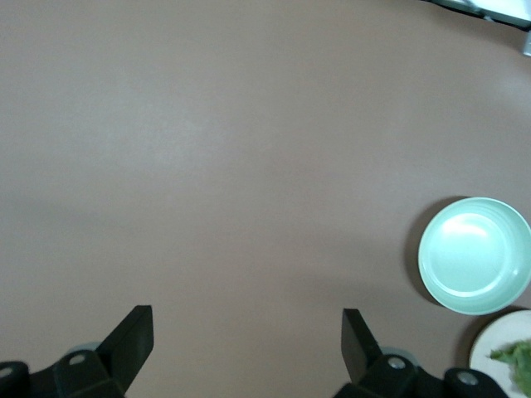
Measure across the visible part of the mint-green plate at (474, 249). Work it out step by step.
True span ≈ 19.8 cm
Edge pixels: (474, 197), (474, 314)
Span in the image = 314 - 197 = 117 px
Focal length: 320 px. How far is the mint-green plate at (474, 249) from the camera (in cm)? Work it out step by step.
Distance = focal length * true span / span in the image = 320 * 19.8 / 117 = 54.2 cm
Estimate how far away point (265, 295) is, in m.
0.555
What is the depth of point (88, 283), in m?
0.549
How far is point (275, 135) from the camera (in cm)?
53.9
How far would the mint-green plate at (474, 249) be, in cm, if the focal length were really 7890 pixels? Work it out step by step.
Distance = focal length * true span / span in the image = 7890 * 19.8 / 117 = 1335.2 cm
